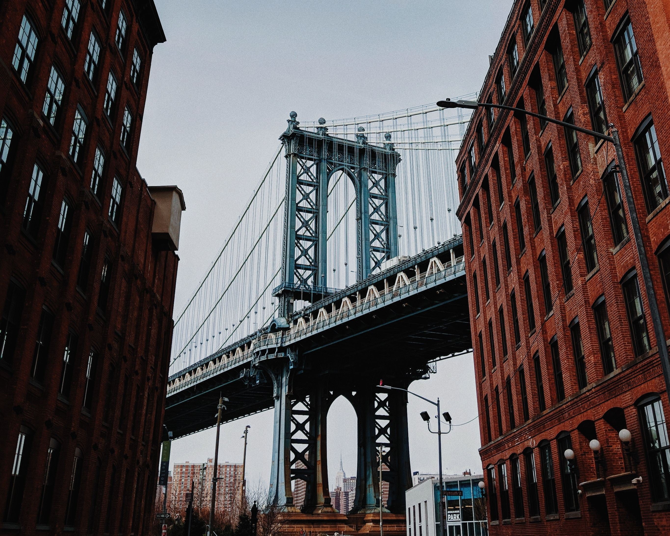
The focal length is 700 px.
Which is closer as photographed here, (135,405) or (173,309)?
(135,405)

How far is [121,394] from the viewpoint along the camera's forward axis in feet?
91.9

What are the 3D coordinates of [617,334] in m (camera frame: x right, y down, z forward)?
(7.73, 1.81, 19.22)

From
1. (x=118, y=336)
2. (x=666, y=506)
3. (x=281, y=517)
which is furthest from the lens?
(x=281, y=517)

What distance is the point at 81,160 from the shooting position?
932 inches

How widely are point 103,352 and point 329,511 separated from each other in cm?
4708

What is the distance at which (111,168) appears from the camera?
26.2m

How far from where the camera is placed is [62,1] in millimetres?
21812

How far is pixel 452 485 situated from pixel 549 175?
99.5 ft

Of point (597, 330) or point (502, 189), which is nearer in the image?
point (597, 330)

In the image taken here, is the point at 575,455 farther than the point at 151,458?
No

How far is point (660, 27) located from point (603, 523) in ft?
46.6

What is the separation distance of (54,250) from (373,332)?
1709 inches

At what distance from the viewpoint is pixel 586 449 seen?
21578mm

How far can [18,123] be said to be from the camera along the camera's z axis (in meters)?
18.8

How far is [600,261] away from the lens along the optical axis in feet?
66.9

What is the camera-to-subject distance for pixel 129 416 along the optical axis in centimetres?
2909

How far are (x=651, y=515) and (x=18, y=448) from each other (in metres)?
16.5

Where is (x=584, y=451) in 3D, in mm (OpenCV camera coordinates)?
(7693, 5660, 21594)

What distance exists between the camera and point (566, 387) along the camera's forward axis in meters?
23.4

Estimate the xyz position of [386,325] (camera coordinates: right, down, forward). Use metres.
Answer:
(4.29, 4.80, 58.91)

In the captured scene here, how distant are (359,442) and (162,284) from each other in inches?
1782

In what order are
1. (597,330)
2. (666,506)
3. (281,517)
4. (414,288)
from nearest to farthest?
1. (666,506)
2. (597,330)
3. (414,288)
4. (281,517)
